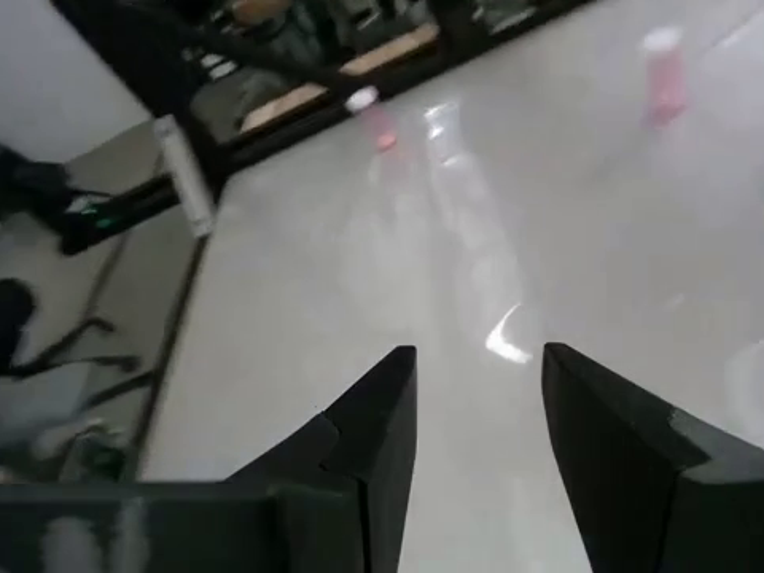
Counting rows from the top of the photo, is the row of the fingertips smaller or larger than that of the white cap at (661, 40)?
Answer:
The row number is larger for the fingertips.
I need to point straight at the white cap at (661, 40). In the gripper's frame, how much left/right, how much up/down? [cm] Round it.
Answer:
In the gripper's own frame, pointing the fingers straight at the white cap at (661, 40) calls for a shift of 15 centimeters to the right and 9 centimeters up.
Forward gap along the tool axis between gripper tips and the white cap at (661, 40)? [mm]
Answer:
Estimated 325 millimeters.
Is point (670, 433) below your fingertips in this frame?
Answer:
Yes.
